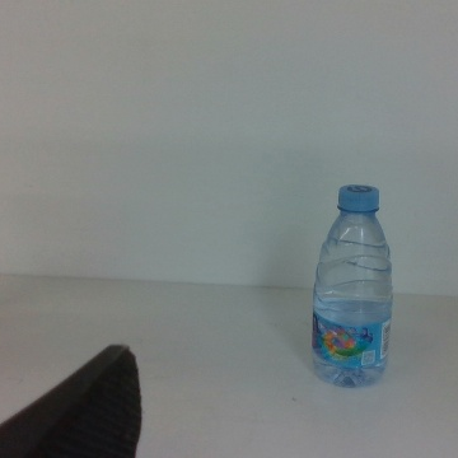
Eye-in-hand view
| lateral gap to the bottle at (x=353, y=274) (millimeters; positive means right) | 47 |
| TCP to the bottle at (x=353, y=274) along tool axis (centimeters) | 32 |
